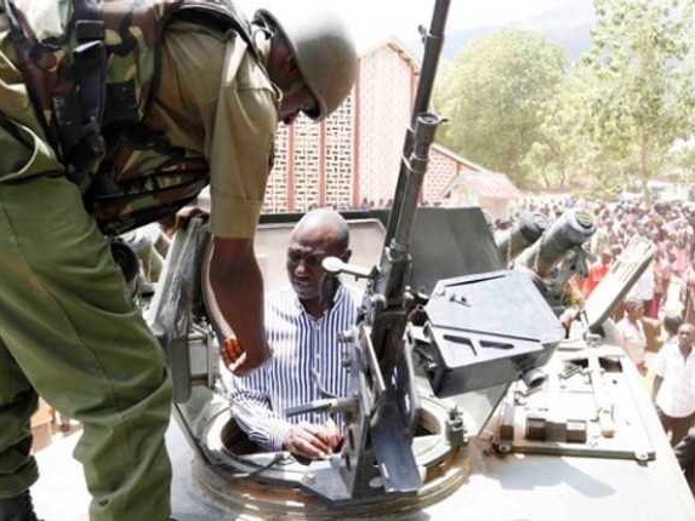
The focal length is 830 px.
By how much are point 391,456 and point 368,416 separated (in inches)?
5.3

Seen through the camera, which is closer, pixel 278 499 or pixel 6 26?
pixel 6 26

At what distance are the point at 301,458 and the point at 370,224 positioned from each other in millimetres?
2191

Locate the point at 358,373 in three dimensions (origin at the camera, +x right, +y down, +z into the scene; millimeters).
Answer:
(34, 356, 2596)

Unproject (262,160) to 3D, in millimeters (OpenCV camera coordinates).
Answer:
(-211, -249, 2042)

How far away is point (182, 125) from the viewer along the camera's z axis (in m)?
2.09

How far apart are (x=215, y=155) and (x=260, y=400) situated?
1845 millimetres

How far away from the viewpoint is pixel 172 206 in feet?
7.60

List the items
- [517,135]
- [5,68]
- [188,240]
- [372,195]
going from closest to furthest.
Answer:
1. [5,68]
2. [188,240]
3. [372,195]
4. [517,135]

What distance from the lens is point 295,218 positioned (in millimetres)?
5021

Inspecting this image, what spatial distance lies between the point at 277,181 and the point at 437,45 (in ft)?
76.3

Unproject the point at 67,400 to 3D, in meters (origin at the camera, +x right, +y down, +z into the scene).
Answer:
(-0.67, 0.34, 1.95)

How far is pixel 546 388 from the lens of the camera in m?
3.74

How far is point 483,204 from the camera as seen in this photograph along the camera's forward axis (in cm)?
3087

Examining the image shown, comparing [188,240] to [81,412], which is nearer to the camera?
[81,412]

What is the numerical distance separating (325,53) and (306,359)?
6.32 feet

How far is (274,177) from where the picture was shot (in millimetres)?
24932

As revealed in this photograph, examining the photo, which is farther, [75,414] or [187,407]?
[187,407]

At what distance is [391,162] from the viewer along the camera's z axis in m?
28.8

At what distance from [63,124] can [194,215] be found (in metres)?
0.87

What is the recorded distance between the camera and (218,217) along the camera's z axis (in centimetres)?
204

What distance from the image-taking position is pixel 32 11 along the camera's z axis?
189 cm

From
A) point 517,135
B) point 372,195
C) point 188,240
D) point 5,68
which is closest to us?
point 5,68
